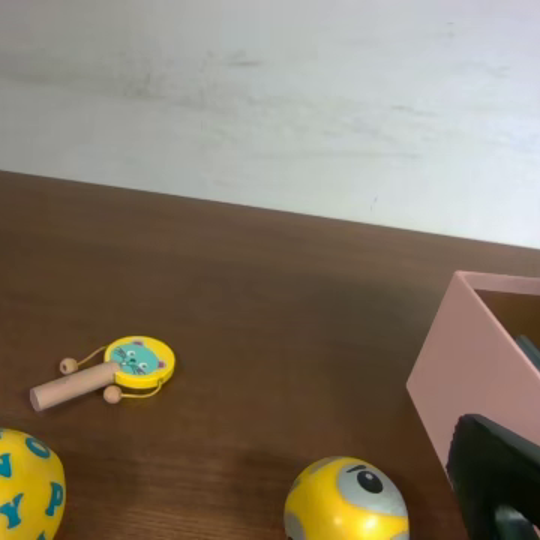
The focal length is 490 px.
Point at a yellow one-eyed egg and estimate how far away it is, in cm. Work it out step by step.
Location: (344, 503)
Edges: (287, 498), (402, 498)
Apparent size = 402 - 287 = 115 px
True size: about 5.3 cm
Depth = focal length * true size / apparent size = 490 * 5.3 / 115 = 22.6 cm
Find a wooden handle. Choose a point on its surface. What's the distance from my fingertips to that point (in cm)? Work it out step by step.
Where the fingertips would meet: pixel (219, 443), depth: about 9.5 cm
Wooden handle: pixel (63, 389), depth: about 30.5 cm
Ahead = object depth - fingertip depth = 30.5 - 9.5 = 21.0 cm
Right of the fingertips: about -10.0 cm
Down from the fingertips: about 4.0 cm
Total distance = sqrt(ahead^2 + right^2 + down^2) = sqrt(21.0^2 + (-10.0)^2 + 4.0^2) = 23.6 cm
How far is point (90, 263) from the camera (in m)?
0.464
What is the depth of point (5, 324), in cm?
37.4
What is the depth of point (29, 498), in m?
0.210
